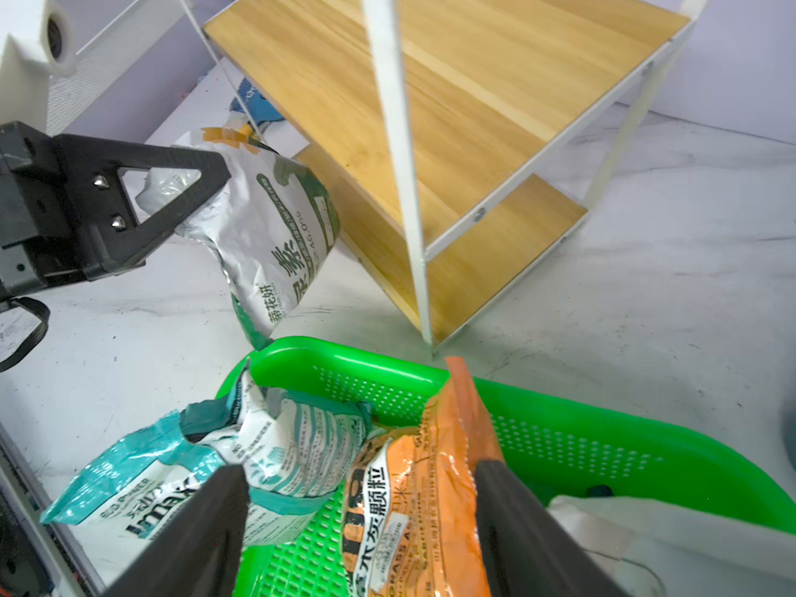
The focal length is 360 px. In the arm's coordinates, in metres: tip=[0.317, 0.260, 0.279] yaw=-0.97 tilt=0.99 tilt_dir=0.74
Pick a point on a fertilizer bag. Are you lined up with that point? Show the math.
Fertilizer bag: at (274, 229)
Where the gripper would land if lowered straight down: (408, 488)
Gap right in the picture ≈ -0.070 m
Gap up in the picture ≈ 0.137 m
Picture right, in the arm's axes = (cos(yaw), sin(yaw)) = (cos(-0.97), sin(-0.97)) = (0.565, -0.825)
Picture up, in the arm's axes = (-sin(yaw), cos(yaw)) = (0.825, 0.565)
Move = gap right · picture right + gap up · picture up = -0.070 · (0.565, -0.825) + 0.137 · (0.825, 0.565) = (0.073, 0.135) m
Target = tip + move = (0.317, 0.260) + (0.073, 0.135) = (0.390, 0.395) m
Distance to move = √(0.073² + 0.135²) = 0.153 m
Lined up (within 0.02 m)? 0.153 ≥ 0.02, so no
